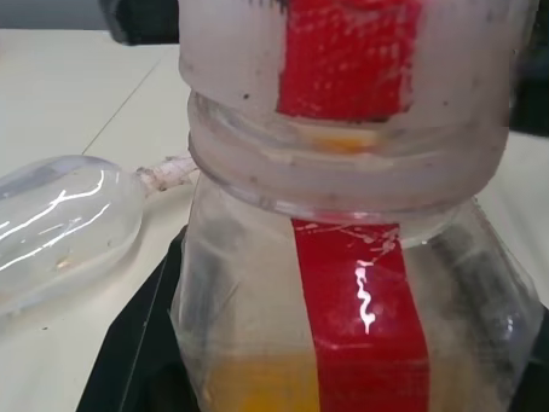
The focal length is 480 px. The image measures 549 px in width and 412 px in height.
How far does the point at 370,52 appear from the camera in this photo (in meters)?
0.061

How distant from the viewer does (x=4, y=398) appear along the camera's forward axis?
21.5 cm

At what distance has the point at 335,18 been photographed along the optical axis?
6.0 cm

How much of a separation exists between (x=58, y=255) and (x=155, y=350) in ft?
0.626

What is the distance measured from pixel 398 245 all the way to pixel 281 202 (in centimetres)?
1.6

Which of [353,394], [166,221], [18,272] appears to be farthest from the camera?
[166,221]

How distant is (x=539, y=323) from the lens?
0.064 m

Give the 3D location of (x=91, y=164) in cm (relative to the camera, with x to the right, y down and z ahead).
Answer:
(-9.5, -2.1, 24.5)

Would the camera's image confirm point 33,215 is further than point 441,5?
Yes

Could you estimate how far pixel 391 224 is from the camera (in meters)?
0.060

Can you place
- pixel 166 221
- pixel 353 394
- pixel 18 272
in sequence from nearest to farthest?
pixel 353 394
pixel 18 272
pixel 166 221

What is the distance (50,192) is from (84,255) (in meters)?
0.035

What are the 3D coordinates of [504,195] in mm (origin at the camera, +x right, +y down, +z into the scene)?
(149, -7, 307)

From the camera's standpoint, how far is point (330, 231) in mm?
61

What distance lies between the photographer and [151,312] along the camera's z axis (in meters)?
0.067

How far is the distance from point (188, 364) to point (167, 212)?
0.799 feet

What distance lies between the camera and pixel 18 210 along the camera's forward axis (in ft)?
0.734

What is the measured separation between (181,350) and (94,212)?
0.192 m

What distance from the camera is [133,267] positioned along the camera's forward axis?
0.269 meters

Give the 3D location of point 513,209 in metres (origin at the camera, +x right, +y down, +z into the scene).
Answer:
(0.149, 0.002, 0.295)

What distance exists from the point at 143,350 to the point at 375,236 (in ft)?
0.109

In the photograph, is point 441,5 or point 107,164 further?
point 107,164
